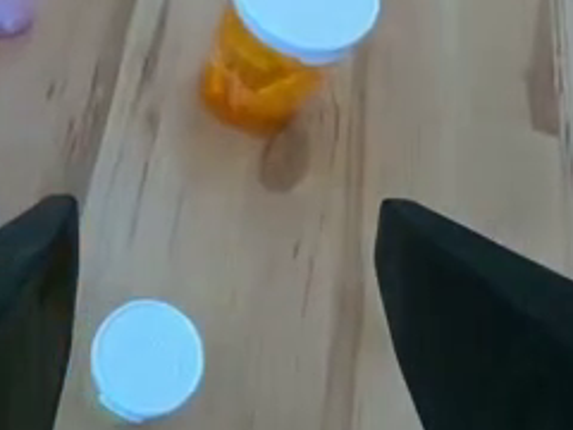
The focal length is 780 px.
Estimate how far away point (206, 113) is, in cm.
28.1
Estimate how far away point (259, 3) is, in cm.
22.7
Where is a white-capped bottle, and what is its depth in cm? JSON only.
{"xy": [146, 359], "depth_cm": 17.9}
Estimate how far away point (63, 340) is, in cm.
9.2
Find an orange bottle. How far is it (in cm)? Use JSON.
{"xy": [292, 25], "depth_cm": 22.5}
